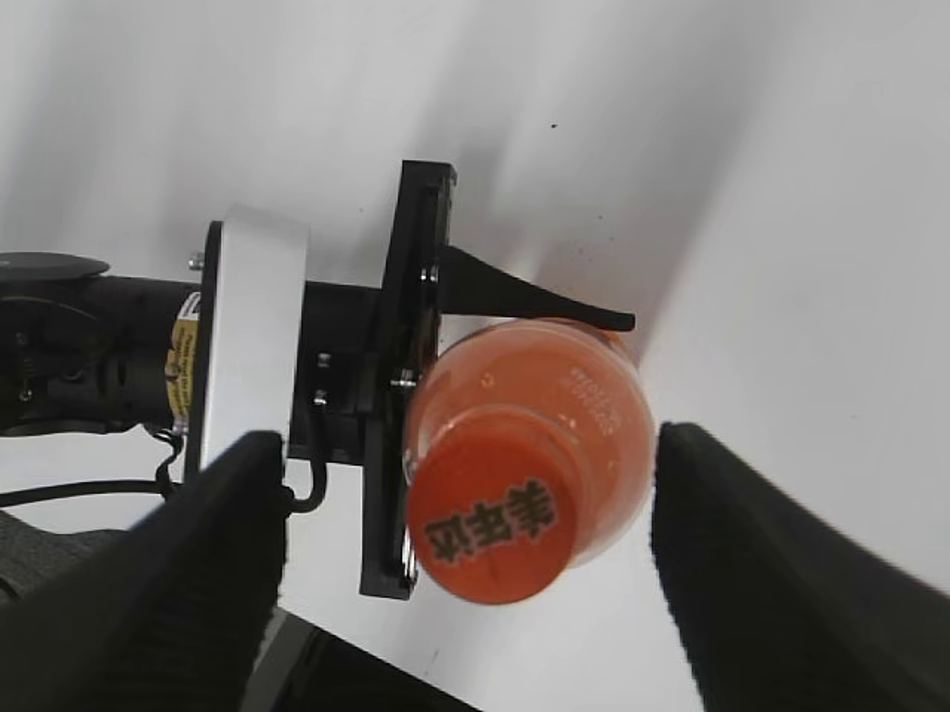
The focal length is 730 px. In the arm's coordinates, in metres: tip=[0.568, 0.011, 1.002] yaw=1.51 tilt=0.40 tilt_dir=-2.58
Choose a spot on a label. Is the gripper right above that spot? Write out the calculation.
Label: pixel (180, 364)
Going straight down, the gripper lands at: (471, 481)
Error right in the picture ≈ -0.128 m
Error up in the picture ≈ -0.001 m
Picture right, in the arm's axes = (cos(yaw), sin(yaw)) = (cos(1.51), sin(1.51)) = (0.061, 0.998)
Picture up, in the arm's axes = (-sin(yaw), cos(yaw)) = (-0.998, 0.061)
Move = error right × picture right + error up × picture up = -0.128 × (0.061, 0.998) + (-0.001) × (-0.998, 0.061) = (-0.007, -0.128) m
New position = tip + move = (0.568, 0.011) + (-0.007, -0.128) = (0.561, -0.117) m
Length of the move = √((-0.007)² + (-0.128)²) = 0.128 m
Lined up (within 0.02 m)? 0.128 ≥ 0.02, so no
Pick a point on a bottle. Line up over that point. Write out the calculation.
Bottle: pixel (532, 438)
Going straight down, the gripper lands at: (471, 481)
Error right in the picture ≈ 0.010 m
Error up in the picture ≈ 0.008 m
Picture right, in the arm's axes = (cos(yaw), sin(yaw)) = (cos(1.51), sin(1.51)) = (0.061, 0.998)
Picture up, in the arm's axes = (-sin(yaw), cos(yaw)) = (-0.998, 0.061)
Move = error right × picture right + error up × picture up = 0.010 × (0.061, 0.998) + 0.008 × (-0.998, 0.061) = (-0.007, 0.010) m
New position = tip + move = (0.568, 0.011) + (-0.007, 0.010) = (0.561, 0.021) m
Length of the move = √((-0.007)² + 0.010²) = 0.012 m
Lined up to begin with (within 0.02 m)? 0.012 < 0.02, so yes
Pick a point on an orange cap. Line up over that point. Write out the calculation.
Orange cap: pixel (493, 505)
Going straight down, the gripper lands at: (471, 481)
Error right in the picture ≈ 0.004 m
Error up in the picture ≈ -0.002 m
Picture right, in the arm's axes = (cos(yaw), sin(yaw)) = (cos(1.51), sin(1.51)) = (0.061, 0.998)
Picture up, in the arm's axes = (-sin(yaw), cos(yaw)) = (-0.998, 0.061)
Move = error right × picture right + error up × picture up = 0.004 × (0.061, 0.998) + (-0.002) × (-0.998, 0.061) = (0.002, 0.004) m
New position = tip + move = (0.568, 0.011) + (0.002, 0.004) = (0.570, 0.015) m
Length of the move = √(0.002² + 0.004²) = 0.004 m
Lined up to begin with (within 0.02 m)? 0.004 < 0.02, so yes
